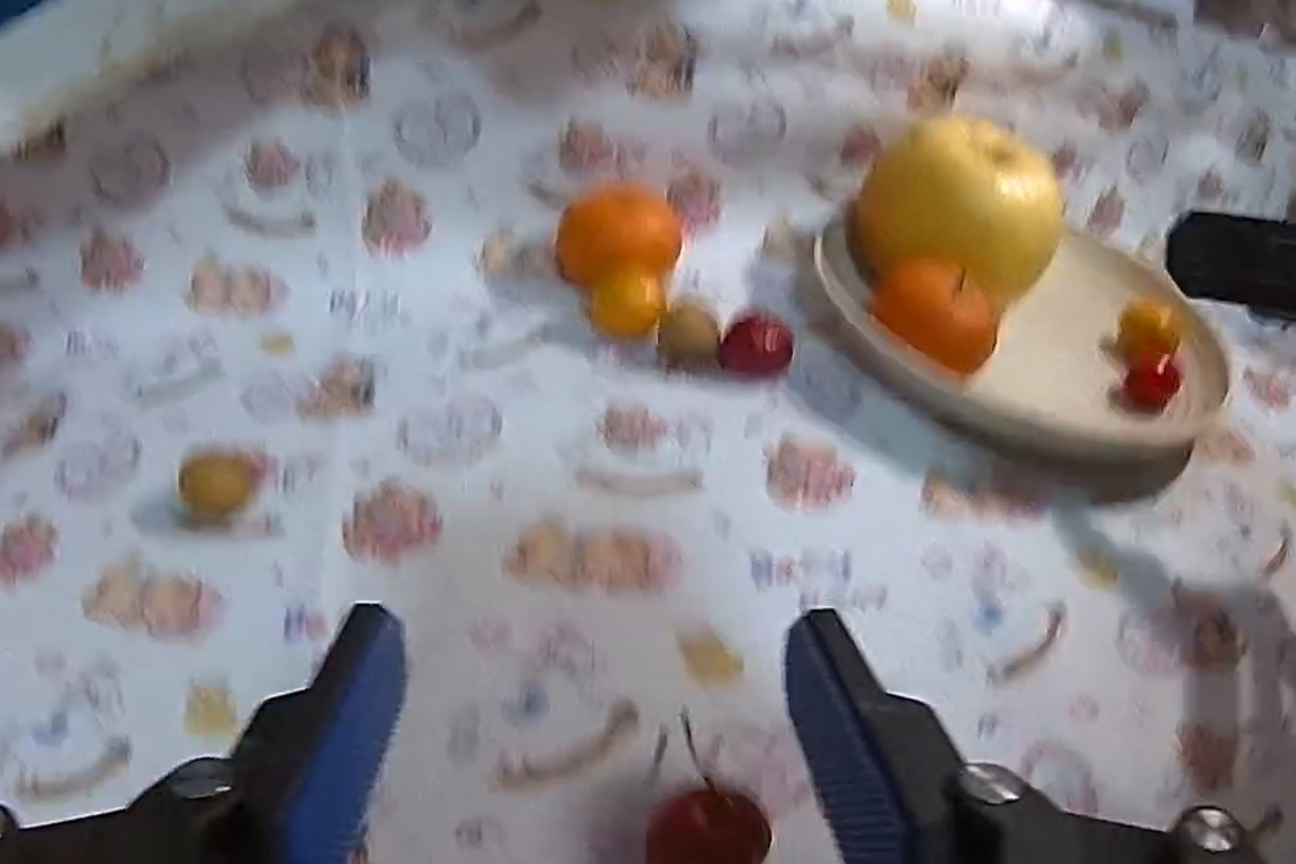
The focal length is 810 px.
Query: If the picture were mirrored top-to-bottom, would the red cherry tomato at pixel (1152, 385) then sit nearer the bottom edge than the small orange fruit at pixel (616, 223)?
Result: No
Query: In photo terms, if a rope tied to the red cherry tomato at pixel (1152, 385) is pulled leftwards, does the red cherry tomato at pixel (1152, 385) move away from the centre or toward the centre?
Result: Toward the centre
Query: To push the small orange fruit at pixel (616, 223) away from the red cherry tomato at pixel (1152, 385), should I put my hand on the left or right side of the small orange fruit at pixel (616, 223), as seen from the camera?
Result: Right
